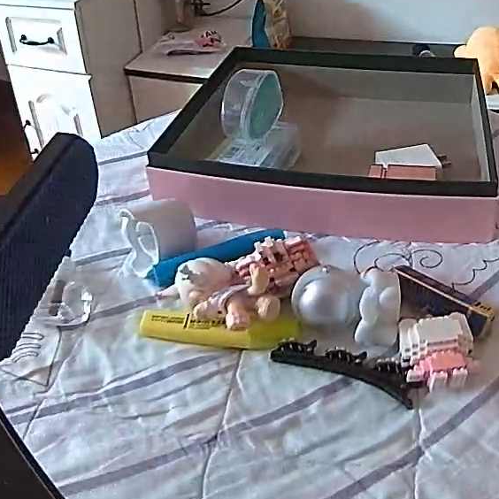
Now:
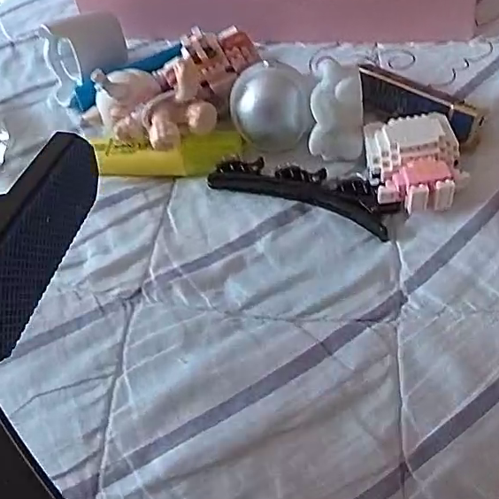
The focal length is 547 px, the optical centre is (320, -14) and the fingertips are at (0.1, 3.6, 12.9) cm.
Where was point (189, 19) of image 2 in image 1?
[253, 212]
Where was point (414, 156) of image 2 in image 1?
[438, 349]
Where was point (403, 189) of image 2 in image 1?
[427, 373]
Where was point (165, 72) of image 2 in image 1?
[237, 266]
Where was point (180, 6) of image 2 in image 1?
[243, 198]
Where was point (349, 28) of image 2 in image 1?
[389, 228]
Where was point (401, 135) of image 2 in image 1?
[428, 333]
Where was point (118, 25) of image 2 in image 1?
[189, 211]
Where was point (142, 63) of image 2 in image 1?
[214, 251]
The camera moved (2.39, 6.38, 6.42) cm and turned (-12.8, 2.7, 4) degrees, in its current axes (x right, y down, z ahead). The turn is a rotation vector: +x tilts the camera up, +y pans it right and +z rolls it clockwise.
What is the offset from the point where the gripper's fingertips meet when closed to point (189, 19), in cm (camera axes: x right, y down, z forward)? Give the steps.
Match in image 1: (253, 212)
Lens distortion: too large to triangulate
Depth ≈ 35.9 cm
Right of the camera ≈ -8.8 cm
Down from the camera ≈ 2.3 cm
From the fingertips = (right, down, depth) - fingertips = (-8.8, 2.3, 35.9) - (0.1, 3.6, 12.9) = (-8.9, -1.3, 23.0) cm
Between the fingers? no
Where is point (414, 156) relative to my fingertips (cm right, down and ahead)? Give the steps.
Match in image 1: (438, 349)
Lens distortion: too large to triangulate
Depth ≈ 23.1 cm
Right of the camera ≈ 4.2 cm
Down from the camera ≈ 7.5 cm
From the fingertips = (right, down, depth) - fingertips = (4.2, 7.5, 23.1) - (0.1, 3.6, 12.9) = (4.1, 3.9, 10.2) cm
Between the fingers? no
